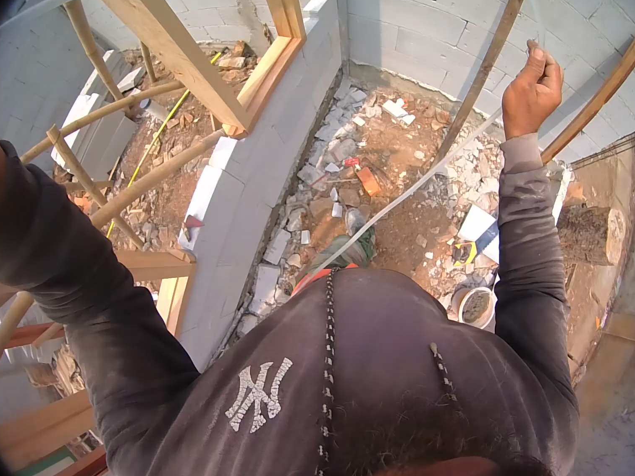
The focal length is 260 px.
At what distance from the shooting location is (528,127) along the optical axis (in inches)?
9.00

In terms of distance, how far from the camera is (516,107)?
224 millimetres

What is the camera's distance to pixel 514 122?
23.8 centimetres

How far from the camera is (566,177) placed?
1.158 metres

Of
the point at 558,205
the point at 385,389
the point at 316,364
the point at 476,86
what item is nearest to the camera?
the point at 385,389

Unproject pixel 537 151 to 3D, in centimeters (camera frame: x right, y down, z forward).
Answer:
(29.5, -12.0, 24.1)

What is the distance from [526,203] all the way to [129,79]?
9.865 ft

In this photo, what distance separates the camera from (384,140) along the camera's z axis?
1514 millimetres

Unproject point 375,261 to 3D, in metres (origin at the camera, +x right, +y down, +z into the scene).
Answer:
(0.314, 0.126, 1.376)

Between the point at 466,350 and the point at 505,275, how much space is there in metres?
0.204

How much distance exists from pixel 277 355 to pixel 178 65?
0.612 m

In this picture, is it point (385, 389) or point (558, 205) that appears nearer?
point (385, 389)

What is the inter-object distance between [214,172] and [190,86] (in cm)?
30.5

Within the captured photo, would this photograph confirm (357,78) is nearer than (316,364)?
No

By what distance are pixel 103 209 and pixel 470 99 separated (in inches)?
49.98

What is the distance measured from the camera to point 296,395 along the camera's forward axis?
0.171 m

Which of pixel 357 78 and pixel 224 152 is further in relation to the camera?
pixel 357 78

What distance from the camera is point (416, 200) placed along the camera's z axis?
1.366 meters

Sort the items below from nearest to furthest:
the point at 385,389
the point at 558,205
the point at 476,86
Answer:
the point at 385,389 < the point at 476,86 < the point at 558,205

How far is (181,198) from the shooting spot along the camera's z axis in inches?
60.07

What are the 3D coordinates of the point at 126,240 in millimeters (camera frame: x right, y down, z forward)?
(-1542, 18, 1676)

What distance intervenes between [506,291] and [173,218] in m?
1.742

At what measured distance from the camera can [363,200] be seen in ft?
4.624
